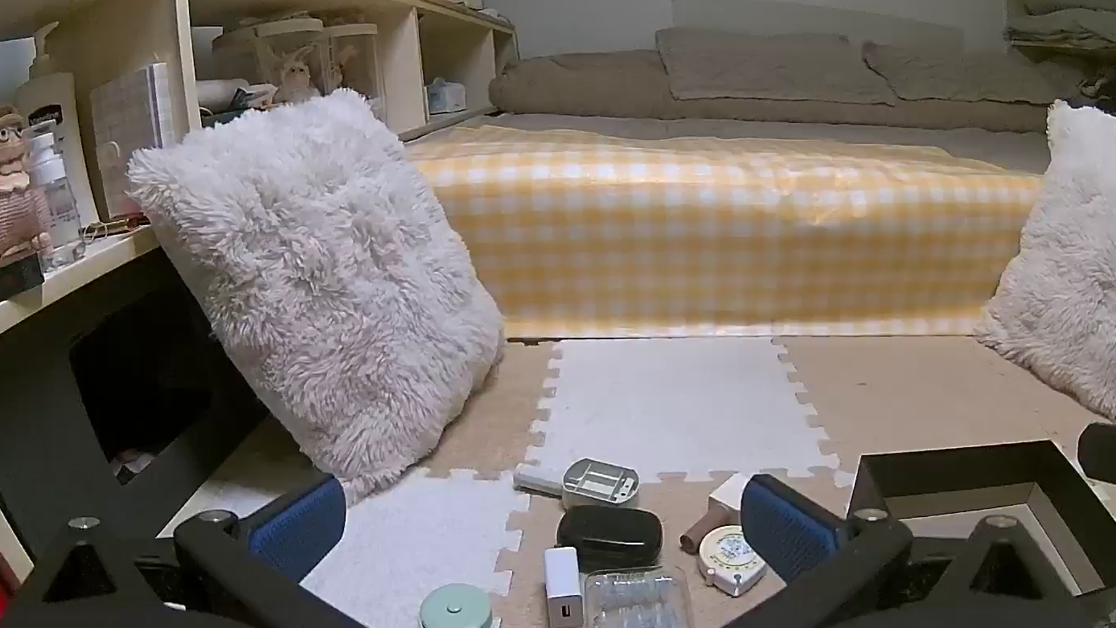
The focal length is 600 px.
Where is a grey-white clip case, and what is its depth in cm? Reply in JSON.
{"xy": [599, 482], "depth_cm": 49.2}
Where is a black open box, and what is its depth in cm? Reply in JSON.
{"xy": [1027, 493], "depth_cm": 38.7}
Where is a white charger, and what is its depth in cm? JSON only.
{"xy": [563, 587], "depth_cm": 36.9}
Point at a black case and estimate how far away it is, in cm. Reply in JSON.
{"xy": [609, 537], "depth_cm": 41.7}
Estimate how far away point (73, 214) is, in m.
0.360
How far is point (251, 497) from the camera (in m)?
0.516
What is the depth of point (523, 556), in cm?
44.3
